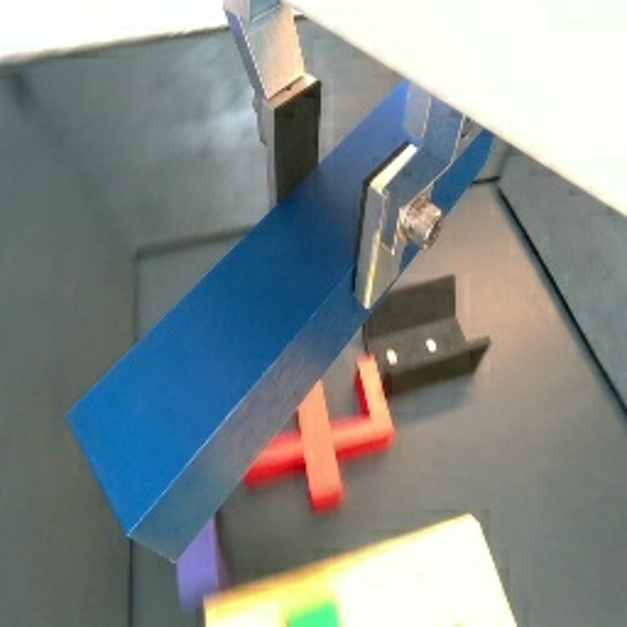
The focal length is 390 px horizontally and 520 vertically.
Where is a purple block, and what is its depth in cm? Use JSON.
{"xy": [202, 571], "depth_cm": 29.4}
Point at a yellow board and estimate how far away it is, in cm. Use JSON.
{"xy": [442, 576], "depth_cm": 30.6}
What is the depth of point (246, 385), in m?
0.135
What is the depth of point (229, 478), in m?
0.157
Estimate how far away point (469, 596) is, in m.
0.300
